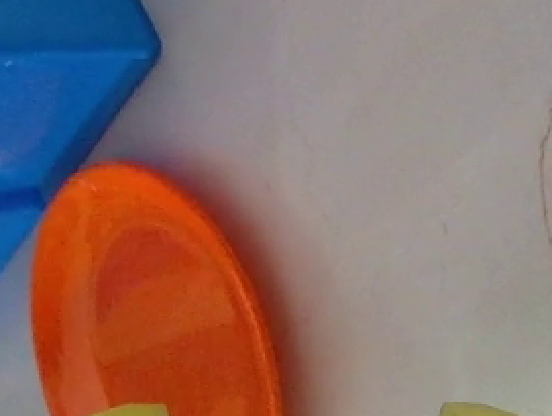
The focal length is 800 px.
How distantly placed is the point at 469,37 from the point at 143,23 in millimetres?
132

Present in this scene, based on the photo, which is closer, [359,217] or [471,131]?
[471,131]

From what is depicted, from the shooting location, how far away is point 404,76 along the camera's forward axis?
215 millimetres

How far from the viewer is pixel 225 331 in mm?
278

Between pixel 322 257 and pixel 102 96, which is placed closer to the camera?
pixel 322 257

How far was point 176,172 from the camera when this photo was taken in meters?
0.293

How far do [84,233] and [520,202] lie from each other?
0.186 m

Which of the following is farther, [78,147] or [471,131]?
[78,147]

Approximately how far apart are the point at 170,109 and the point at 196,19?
0.036 meters

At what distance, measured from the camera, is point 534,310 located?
0.199 metres

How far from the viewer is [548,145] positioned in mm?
189

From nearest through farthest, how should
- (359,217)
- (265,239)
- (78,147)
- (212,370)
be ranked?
(359,217) → (265,239) → (212,370) → (78,147)

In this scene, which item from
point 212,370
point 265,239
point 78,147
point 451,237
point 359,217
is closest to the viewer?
point 451,237

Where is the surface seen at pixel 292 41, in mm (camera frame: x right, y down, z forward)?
(5, -51, 242)

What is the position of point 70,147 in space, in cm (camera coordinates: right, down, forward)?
(-8.1, -2.4, 31.6)

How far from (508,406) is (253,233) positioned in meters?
0.099

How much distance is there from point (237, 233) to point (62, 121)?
3.07 inches

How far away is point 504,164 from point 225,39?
108 mm

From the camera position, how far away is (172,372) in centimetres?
30.6

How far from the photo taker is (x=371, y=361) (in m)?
0.240

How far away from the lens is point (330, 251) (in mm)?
245

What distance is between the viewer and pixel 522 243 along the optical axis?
7.82 inches

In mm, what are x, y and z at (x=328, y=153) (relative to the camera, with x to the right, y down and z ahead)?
(16, -16, 239)
